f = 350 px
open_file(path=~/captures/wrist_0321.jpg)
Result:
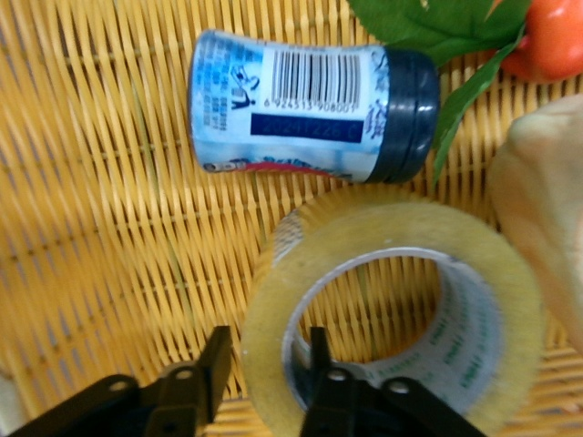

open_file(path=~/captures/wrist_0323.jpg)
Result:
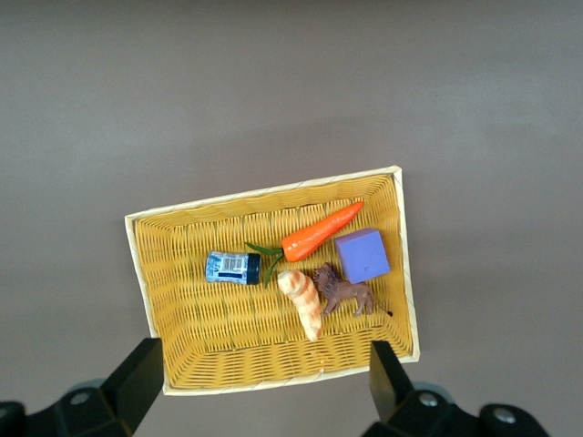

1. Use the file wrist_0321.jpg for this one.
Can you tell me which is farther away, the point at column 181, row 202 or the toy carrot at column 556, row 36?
the point at column 181, row 202
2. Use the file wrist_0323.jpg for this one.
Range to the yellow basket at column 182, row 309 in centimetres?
56.3 cm
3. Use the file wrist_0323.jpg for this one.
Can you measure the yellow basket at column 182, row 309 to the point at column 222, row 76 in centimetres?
36.9 cm
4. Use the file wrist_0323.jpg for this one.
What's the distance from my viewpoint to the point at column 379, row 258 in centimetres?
49.8 cm
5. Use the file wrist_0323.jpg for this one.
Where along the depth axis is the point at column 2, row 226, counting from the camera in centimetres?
54.5 cm
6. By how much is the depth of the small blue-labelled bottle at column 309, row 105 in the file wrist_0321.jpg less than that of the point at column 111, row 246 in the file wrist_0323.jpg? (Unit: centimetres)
44.6 cm
